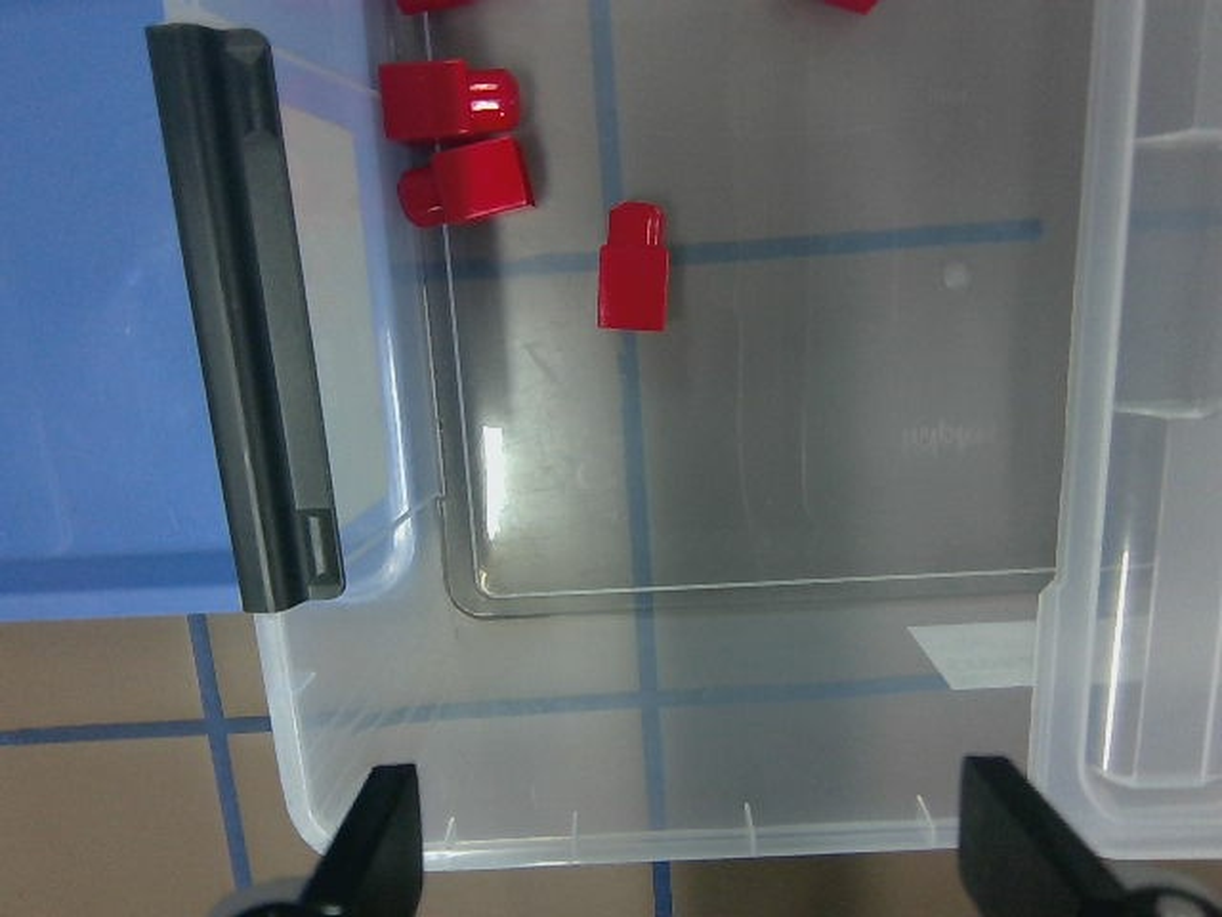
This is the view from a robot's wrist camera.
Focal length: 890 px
Width-wise, the red block at [634, 258] comes in at 30 millimetres.
At its longest, the red block at [634, 258] measures roughly 57 millimetres.
In this image, the depth of the red block at [634, 258] is roughly 393 millimetres.
